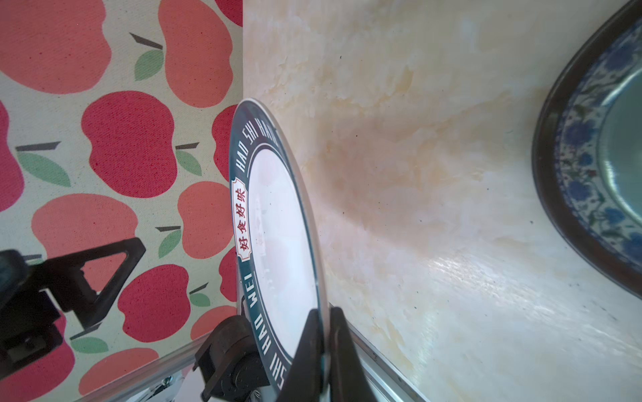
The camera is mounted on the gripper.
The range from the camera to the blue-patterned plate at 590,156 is 12.1 cm.
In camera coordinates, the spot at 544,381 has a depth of 15.2 cm.
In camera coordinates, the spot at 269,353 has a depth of 17.4 cm.
